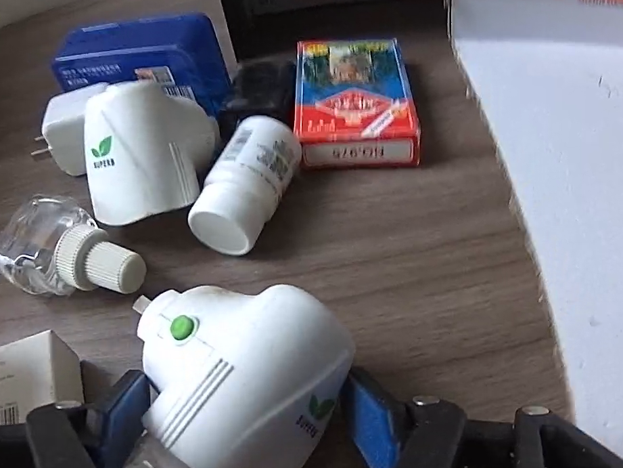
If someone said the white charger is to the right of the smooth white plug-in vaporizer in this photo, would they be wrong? yes
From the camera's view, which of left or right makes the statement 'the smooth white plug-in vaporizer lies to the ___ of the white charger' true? right
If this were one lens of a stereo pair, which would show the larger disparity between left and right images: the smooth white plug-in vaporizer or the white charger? the smooth white plug-in vaporizer
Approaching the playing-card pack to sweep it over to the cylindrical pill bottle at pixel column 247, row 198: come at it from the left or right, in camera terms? right
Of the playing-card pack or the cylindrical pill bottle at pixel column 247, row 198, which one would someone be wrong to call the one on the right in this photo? the cylindrical pill bottle
